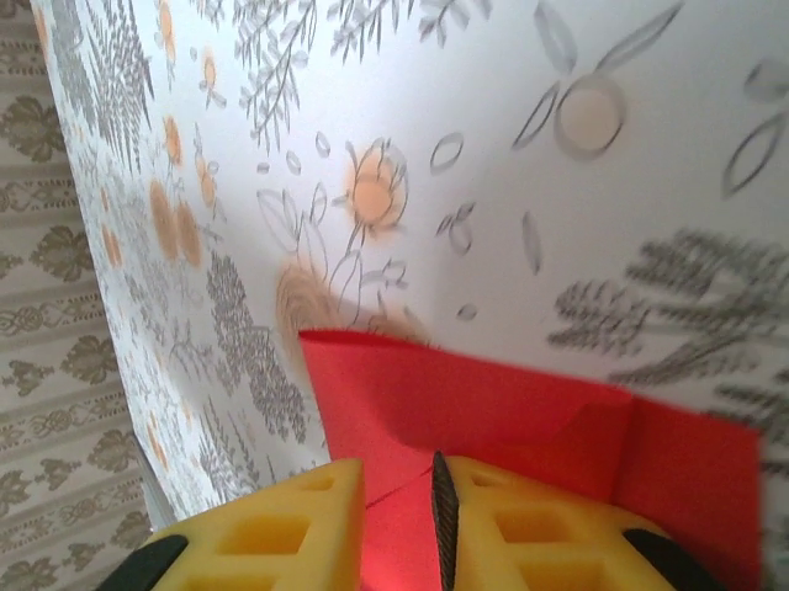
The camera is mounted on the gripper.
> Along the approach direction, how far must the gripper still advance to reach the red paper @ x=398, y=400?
About 0.015 m
